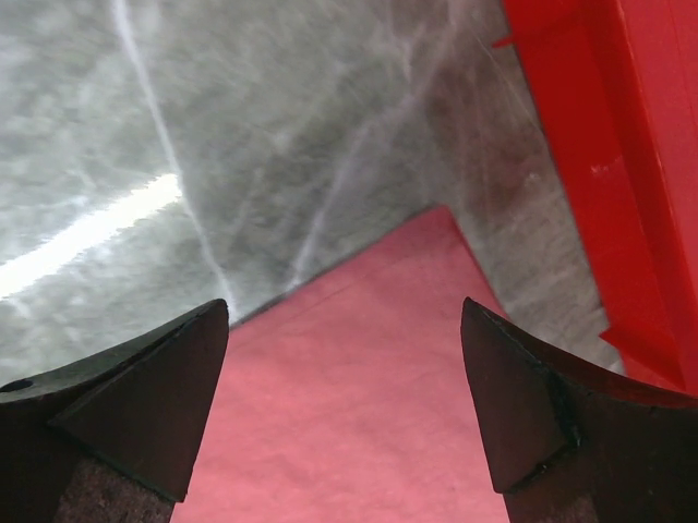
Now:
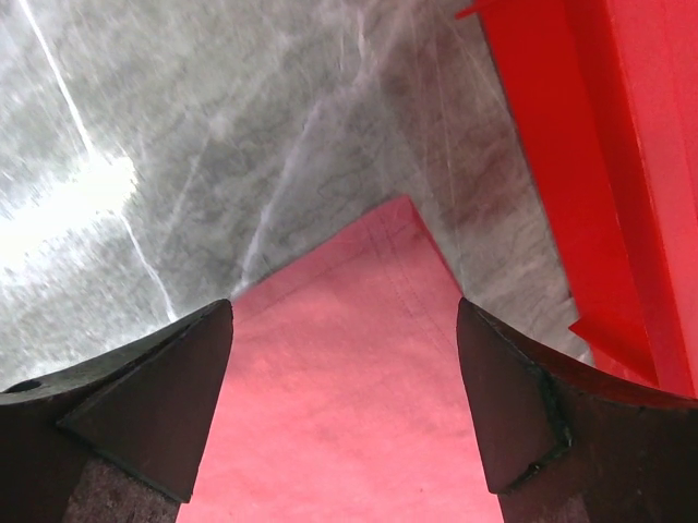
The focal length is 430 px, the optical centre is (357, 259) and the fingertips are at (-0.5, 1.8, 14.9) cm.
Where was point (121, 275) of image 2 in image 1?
[191, 271]
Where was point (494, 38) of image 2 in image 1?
[528, 64]
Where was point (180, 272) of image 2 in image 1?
[242, 271]
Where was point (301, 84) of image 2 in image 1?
[353, 106]
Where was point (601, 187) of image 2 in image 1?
[626, 200]
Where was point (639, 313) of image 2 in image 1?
[666, 320]
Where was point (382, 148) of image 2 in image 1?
[424, 163]
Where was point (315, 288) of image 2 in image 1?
[359, 289]
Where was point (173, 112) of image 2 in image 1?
[243, 130]
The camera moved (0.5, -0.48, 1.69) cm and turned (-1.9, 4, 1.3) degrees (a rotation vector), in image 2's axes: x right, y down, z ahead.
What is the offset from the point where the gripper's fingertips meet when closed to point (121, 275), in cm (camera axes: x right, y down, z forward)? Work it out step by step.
Match in image 1: (191, 271)
Lens distortion: small
With the camera's turn undone = (191, 271) rotated by (1.9, -4, -1.3) degrees = (156, 261)
Parallax in x = 156 − 121 = 35 px
Pixels from centre = 156 − 357 = -201 px
Depth = (focal length × move right − pixels from centre × move ahead) / parallax = (430 × 0.5 − (-201) × 1.69) / 35 = (215 − (-339.69)) / 35 = 554.69 / 35 = 15.8 cm
Right of the camera = (x − centre x) × depth / focal length = (121 − 357) × 15.8 / 430 = -8.7 cm
Down from the camera = (y − centre y) × depth / focal length = (275 − 259) × 15.8 / 430 = 0.6 cm
From the fingertips = (right, down, depth) − fingertips = (-8.7, 0.6, 15.8) − (-0.5, 1.8, 14.9) = (-8.2, -1.2, 0.9) cm
Between the fingers? no
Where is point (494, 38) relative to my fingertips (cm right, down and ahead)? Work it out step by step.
Match in image 1: (528, 64)
Lens distortion: small
With the camera's turn undone = (528, 64) rotated by (1.9, -4, -1.3) degrees = (492, 48)
Parallax in y = 48 − 38 = 10 px
Pixels from centre = 48 − 259 = -211 px
Depth = (focal length × move down − pixels from centre × move ahead) / parallax = (430 × (-0.48) − (-211) × 1.69) / 10 = (-206.4 − (-356.59)) / 10 = 150.19 / 10 = 15.0 cm
Right of the camera = (x − centre x) × depth / focal length = (494 − 357) × 15.0 / 430 = 4.8 cm
Down from the camera = (y − centre y) × depth / focal length = (38 − 259) × 15.0 / 430 = -7.7 cm
From the fingertips = (right, down, depth) − fingertips = (4.8, -7.7, 15.0) − (-0.5, 1.8, 14.9) = (5.3, -9.5, 0.1) cm
Between the fingers? no
